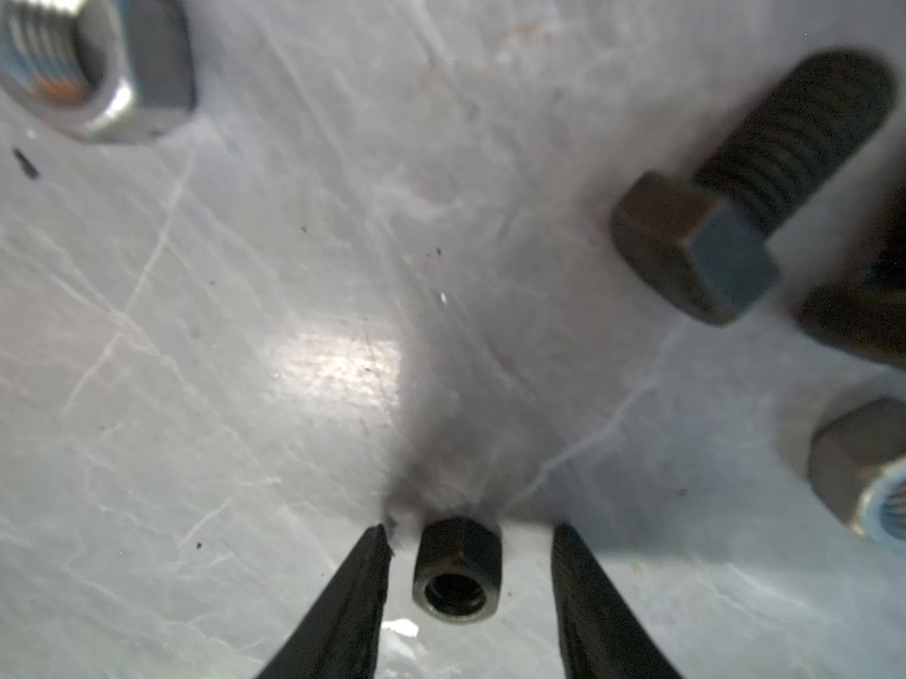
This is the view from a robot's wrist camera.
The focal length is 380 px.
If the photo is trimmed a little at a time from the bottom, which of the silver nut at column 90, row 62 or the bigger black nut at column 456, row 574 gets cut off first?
the bigger black nut
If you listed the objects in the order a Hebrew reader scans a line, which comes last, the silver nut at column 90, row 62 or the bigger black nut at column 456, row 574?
the silver nut
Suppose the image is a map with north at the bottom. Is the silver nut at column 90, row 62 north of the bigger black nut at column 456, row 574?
no
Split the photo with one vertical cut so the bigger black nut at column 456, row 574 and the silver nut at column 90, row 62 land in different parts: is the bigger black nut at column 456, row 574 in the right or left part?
right
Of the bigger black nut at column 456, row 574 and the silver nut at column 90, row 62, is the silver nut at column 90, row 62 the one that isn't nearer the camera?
no
